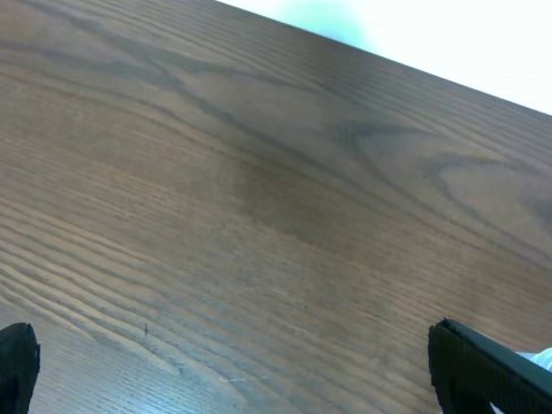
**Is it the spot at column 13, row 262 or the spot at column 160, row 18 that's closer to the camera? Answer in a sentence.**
Out of the spot at column 13, row 262 and the spot at column 160, row 18, closest to the camera is the spot at column 13, row 262.

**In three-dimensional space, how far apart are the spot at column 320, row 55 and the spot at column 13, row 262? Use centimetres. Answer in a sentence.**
The spot at column 13, row 262 lies at a distance from the spot at column 320, row 55 of about 35.4 centimetres.

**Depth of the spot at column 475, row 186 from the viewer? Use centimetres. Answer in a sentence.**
The distance between the camera and the spot at column 475, row 186 comes out to 36.9 centimetres.

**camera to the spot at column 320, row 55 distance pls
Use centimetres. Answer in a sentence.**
As far as I can tell, the spot at column 320, row 55 is 39.1 centimetres from the camera.

